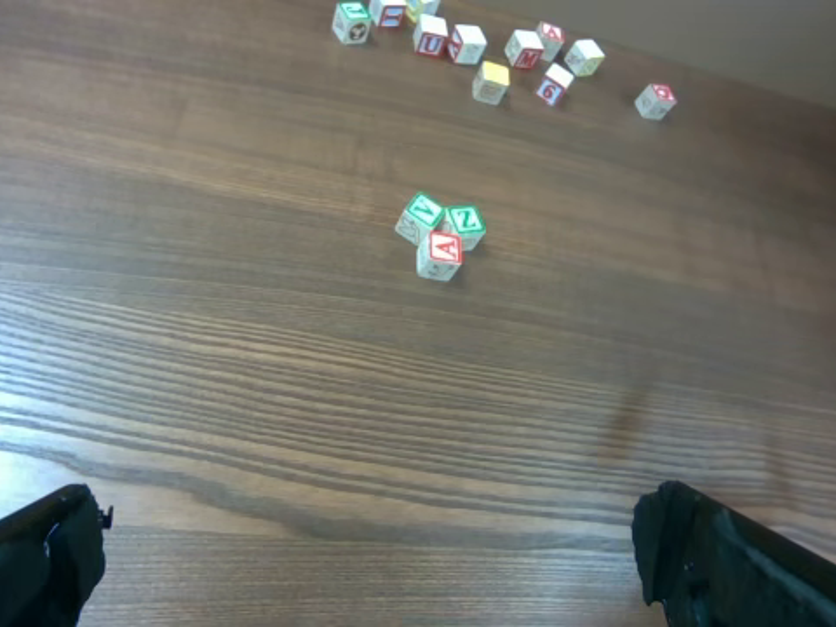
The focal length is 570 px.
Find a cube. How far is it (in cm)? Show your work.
Position in the image: (422, 216)
Edge pixels: (406, 237), (434, 201)
Apparent size = √((434 - 406)² + (237 - 201)²) = 46 px
Real size ≈ 4.0 cm
Distance from the camera = focal length × real size / apparent size = 570 × 4.0 / 46 = 49.6 cm
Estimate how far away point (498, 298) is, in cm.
51.1
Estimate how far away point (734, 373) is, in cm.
54.6
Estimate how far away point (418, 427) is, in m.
0.43
